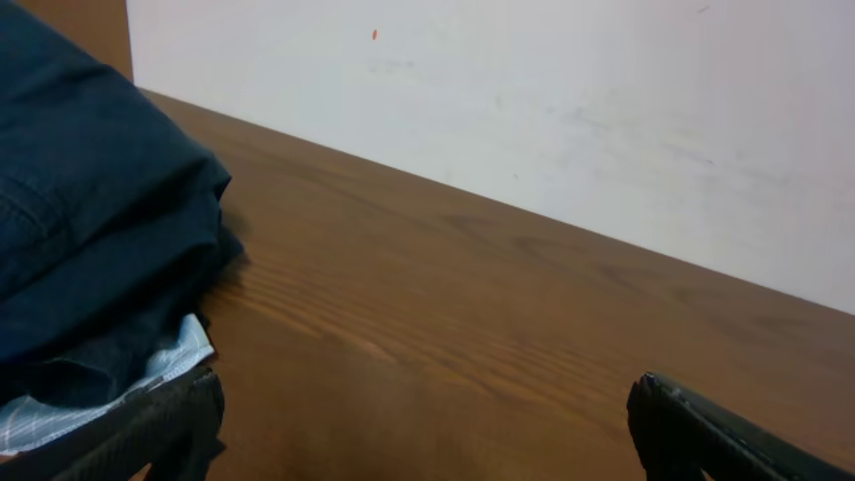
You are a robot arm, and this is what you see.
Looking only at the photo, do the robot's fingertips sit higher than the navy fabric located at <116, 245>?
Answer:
no
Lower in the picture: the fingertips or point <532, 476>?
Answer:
point <532, 476>
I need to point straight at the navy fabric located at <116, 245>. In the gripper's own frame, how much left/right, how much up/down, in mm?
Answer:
174 mm to the left; 35 mm down
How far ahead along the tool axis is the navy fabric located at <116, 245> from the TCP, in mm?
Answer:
around 142 mm
